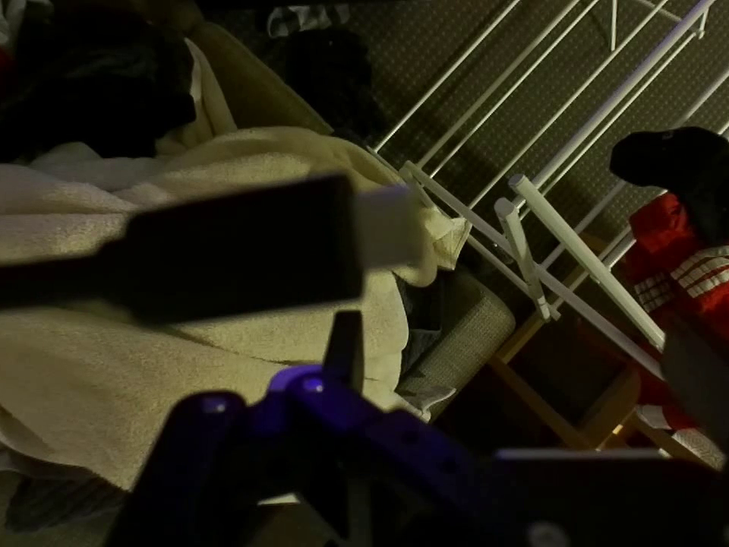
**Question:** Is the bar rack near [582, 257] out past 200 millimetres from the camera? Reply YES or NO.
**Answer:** YES

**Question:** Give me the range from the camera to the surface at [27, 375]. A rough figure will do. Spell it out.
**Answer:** Six hundred twenty-four millimetres

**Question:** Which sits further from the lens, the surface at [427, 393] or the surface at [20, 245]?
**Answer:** The surface at [427, 393]

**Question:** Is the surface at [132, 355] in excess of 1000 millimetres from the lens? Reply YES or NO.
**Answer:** NO

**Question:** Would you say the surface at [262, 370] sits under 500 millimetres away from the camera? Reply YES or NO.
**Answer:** NO

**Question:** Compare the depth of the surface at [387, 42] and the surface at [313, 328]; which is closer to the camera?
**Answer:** The surface at [313, 328]

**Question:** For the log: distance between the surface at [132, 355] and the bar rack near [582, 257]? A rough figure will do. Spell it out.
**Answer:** Four hundred forty-five millimetres

